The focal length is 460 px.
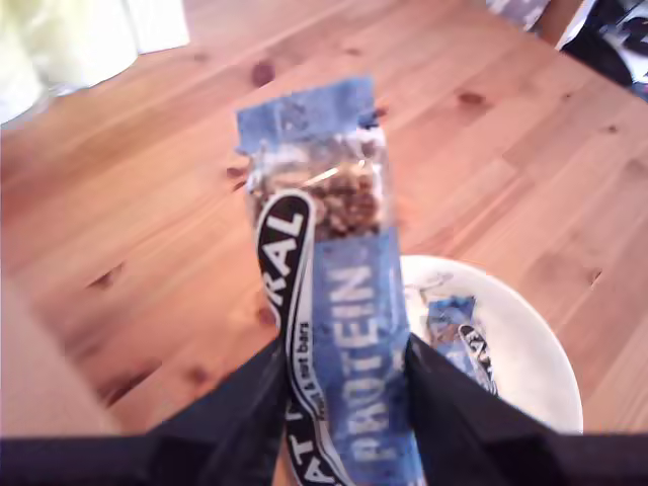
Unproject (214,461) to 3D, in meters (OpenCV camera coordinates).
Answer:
(-0.019, 0.035, 0.075)

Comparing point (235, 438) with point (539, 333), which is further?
point (539, 333)

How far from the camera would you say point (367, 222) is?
0.376ft

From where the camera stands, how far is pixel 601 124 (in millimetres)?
501

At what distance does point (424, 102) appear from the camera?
1.650 ft

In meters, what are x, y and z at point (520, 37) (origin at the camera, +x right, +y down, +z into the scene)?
(0.238, -0.264, 0.577)

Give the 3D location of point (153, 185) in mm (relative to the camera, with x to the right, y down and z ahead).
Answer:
(-163, -58, 422)

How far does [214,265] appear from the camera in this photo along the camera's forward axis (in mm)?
381

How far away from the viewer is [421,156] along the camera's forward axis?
1.513 ft

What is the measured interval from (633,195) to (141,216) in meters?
0.465

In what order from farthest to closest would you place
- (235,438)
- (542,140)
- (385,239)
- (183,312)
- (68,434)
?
(542,140), (183,312), (68,434), (385,239), (235,438)

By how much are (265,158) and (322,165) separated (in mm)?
16

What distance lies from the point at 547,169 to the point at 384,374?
1.361 ft

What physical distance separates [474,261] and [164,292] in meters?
0.260

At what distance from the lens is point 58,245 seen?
383 mm

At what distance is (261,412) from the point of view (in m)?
0.098

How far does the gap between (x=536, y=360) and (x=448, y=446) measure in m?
0.271

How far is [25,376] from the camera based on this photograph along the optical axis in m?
0.326

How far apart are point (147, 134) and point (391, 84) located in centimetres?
26.7

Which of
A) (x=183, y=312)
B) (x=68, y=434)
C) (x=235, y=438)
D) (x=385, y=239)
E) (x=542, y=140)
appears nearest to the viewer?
(x=235, y=438)

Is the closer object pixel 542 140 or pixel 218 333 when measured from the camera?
pixel 218 333

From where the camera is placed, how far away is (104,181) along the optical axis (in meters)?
0.421
